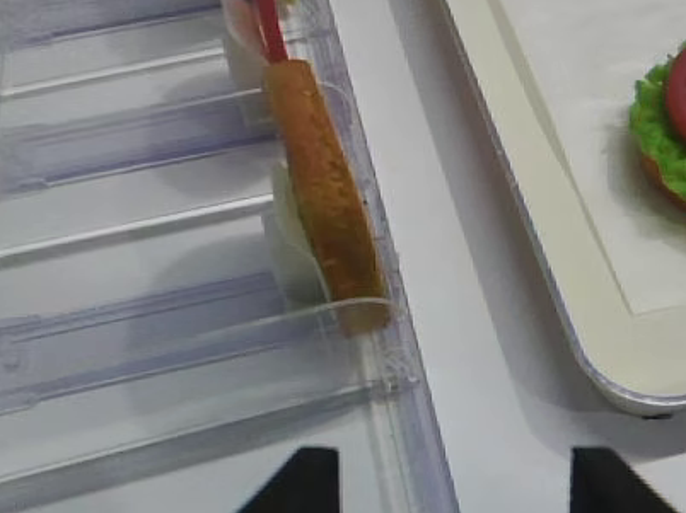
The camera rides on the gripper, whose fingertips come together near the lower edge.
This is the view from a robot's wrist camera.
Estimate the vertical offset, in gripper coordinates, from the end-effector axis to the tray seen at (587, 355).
Go 5.6 cm down.
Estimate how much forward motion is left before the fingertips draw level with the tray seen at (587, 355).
17.6 cm or so.
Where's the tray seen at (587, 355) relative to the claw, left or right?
Looks like right.
